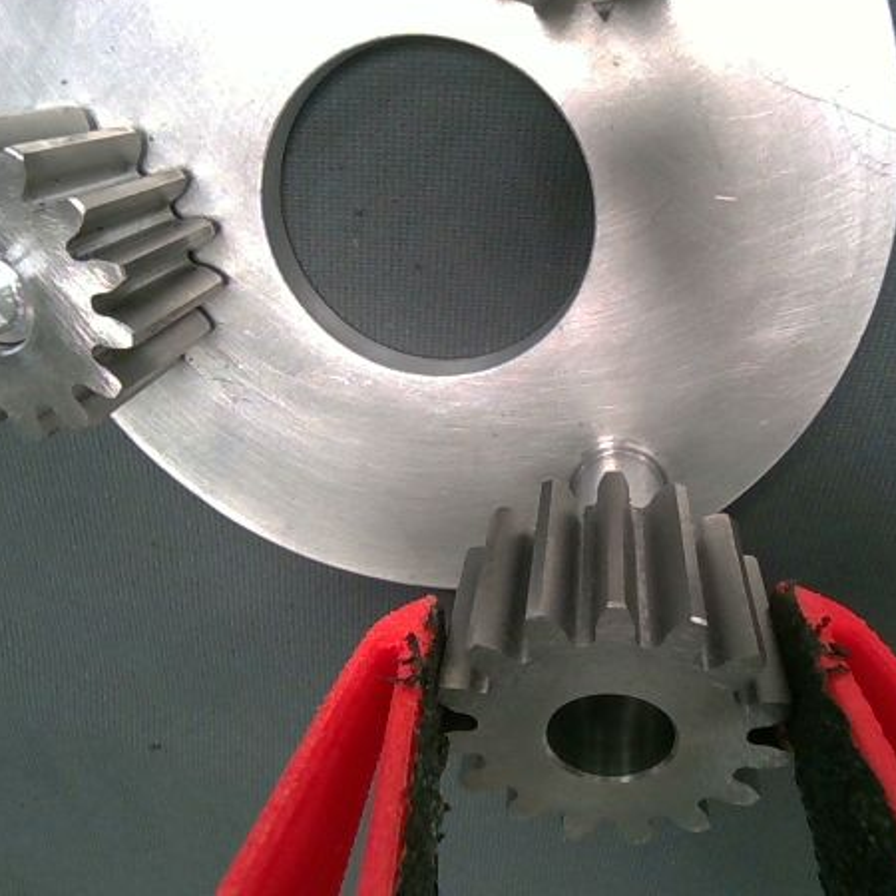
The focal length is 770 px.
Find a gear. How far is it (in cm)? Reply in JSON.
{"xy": [610, 668], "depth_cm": 8.3}
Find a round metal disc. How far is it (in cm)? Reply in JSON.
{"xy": [729, 100], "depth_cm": 9.8}
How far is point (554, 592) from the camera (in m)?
0.083
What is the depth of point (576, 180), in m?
0.109
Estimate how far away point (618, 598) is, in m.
0.080
